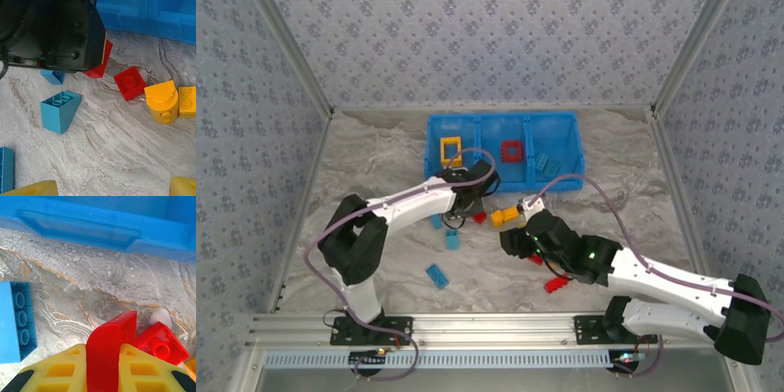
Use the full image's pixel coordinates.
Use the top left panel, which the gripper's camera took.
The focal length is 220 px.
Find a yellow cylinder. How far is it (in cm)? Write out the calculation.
Location: (162, 101)
Edge pixels: (148, 107), (178, 99)
Apparent size = √((178 - 148)² + (107 - 99)²) = 31 px
Real size ≈ 3.1 cm
Distance = focal length · real size / apparent size = 220 · 3.1 / 31 = 22.0 cm
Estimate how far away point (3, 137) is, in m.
0.328
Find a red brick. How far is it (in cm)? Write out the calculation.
Location: (129, 82)
Edge pixels: (124, 70), (137, 96)
Apparent size = √((137 - 124)² + (96 - 70)²) = 29 px
Real size ≈ 3.7 cm
Distance = focal length · real size / apparent size = 220 · 3.7 / 29 = 28.1 cm
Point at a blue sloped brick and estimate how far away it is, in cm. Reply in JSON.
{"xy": [60, 112], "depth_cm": 27.7}
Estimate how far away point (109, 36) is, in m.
0.346
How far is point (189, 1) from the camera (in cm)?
32.3
